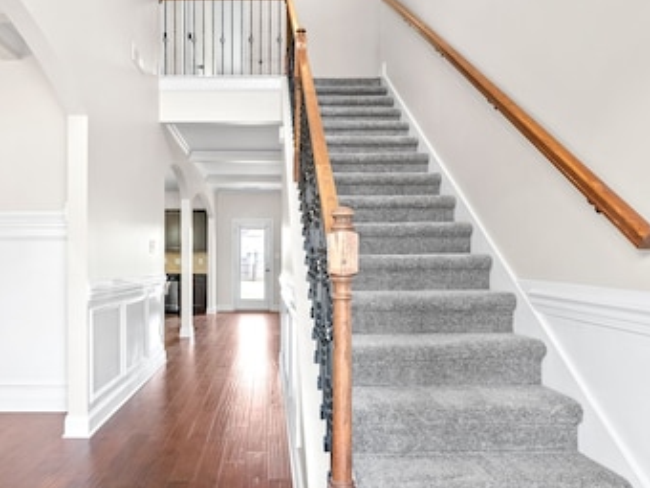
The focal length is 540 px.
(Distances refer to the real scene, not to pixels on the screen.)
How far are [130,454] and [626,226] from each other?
105 inches

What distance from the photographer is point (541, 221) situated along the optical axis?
2.44 m

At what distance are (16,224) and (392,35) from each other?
12.5ft

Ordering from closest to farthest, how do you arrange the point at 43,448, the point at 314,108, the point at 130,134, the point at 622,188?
the point at 622,188 < the point at 314,108 < the point at 43,448 < the point at 130,134

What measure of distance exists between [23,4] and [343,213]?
2.19m

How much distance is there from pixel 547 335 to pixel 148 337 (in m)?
3.74

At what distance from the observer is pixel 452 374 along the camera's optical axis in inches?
91.5

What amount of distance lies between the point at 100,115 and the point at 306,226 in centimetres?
203

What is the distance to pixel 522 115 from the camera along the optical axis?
2.40 metres

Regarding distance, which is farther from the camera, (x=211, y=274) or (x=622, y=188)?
(x=211, y=274)

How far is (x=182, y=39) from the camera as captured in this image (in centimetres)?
694

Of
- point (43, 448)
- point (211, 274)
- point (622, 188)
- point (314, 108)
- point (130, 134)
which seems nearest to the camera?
point (622, 188)

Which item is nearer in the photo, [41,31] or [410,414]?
[410,414]

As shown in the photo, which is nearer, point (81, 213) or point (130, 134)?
point (81, 213)

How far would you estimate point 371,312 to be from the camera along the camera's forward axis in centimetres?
253

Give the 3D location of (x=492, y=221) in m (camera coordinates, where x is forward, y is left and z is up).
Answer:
(2.93, -0.85, 0.11)

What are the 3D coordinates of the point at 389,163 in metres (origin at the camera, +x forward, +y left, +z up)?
(3.92, -0.43, 0.56)

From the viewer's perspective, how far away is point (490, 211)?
2948 millimetres

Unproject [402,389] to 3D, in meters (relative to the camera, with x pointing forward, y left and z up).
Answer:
(2.24, -0.31, -0.60)

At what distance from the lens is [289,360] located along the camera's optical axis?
3.42 meters

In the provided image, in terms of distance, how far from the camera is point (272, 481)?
2621 millimetres

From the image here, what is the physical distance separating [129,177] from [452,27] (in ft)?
8.57

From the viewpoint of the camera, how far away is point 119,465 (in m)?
2.76
